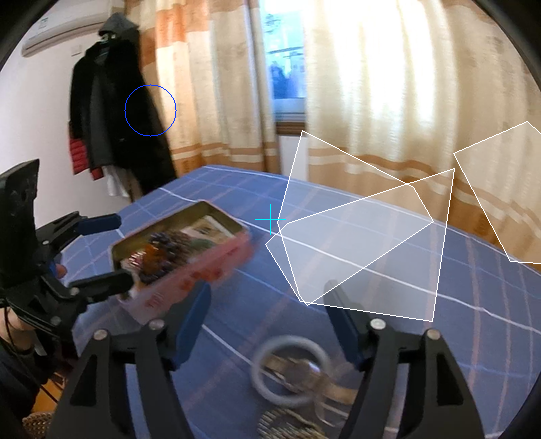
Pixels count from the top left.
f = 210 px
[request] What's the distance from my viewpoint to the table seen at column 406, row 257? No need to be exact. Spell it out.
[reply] twenty-six centimetres
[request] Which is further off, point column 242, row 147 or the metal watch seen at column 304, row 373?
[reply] point column 242, row 147
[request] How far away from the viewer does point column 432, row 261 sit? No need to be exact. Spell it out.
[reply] twenty-four centimetres
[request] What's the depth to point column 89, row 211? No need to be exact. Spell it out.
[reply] one hundred two centimetres
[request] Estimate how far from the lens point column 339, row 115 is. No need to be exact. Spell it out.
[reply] sixty-four centimetres
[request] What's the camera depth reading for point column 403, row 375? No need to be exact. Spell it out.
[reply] thirteen centimetres
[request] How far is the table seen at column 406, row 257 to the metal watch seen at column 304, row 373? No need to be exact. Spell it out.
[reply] twenty-three centimetres
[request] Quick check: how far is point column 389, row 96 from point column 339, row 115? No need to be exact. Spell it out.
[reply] twenty-two centimetres
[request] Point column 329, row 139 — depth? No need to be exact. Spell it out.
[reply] seventy centimetres
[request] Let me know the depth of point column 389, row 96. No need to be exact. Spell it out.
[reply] forty-six centimetres
